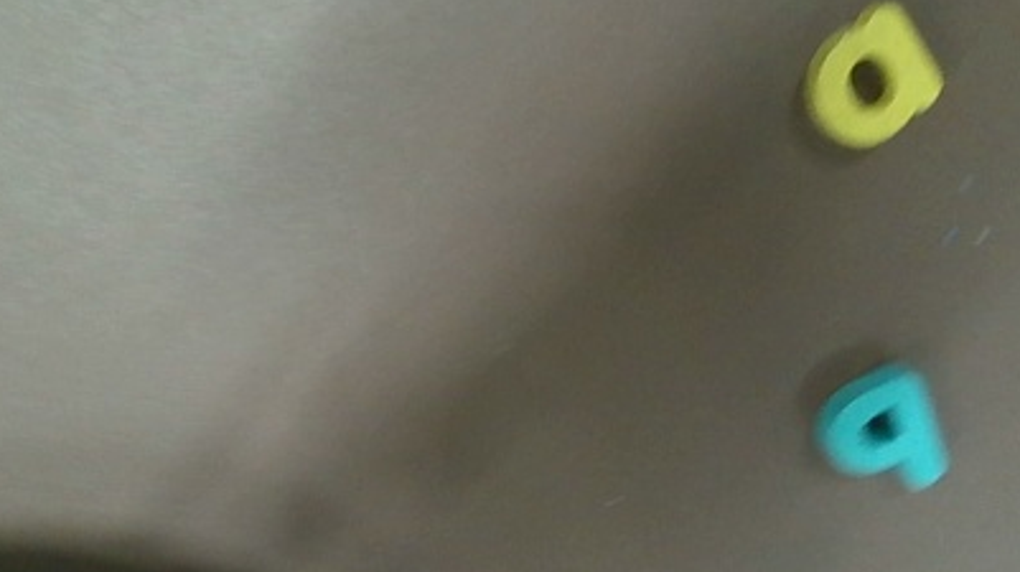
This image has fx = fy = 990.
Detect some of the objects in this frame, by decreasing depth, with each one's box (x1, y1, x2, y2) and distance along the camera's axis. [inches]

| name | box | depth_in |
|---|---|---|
| teal plastic letter | [814, 364, 949, 491] | 9.6 |
| yellow plastic letter | [804, 3, 944, 150] | 8.5 |

